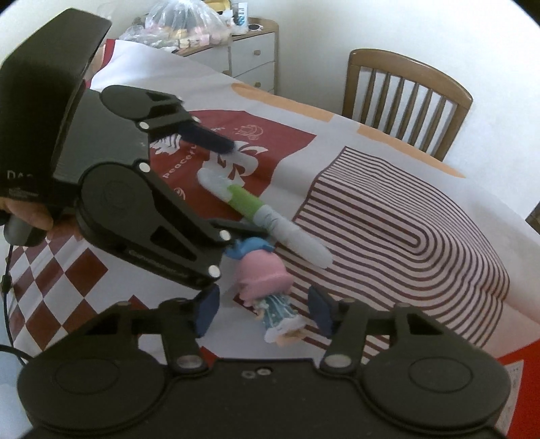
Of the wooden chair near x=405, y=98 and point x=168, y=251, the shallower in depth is point x=168, y=251.
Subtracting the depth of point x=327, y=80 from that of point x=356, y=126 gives -535 millimetres.
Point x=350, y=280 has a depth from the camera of 169 millimetres.
